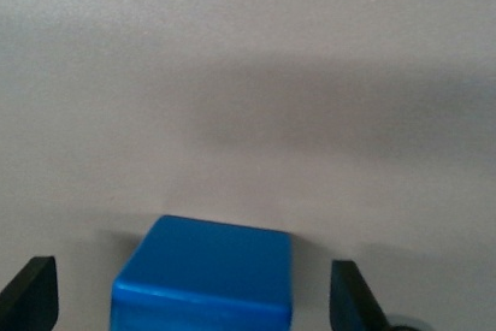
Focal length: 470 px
### teleop check: sideways distance from claw to the bright blue plain cube at <201, 303>?
right 0.3cm

### What's the range from the camera to the bright blue plain cube at <201, 303>?
A: 6.1cm B: 12.6cm C: 2.9cm D: 25.9cm
B

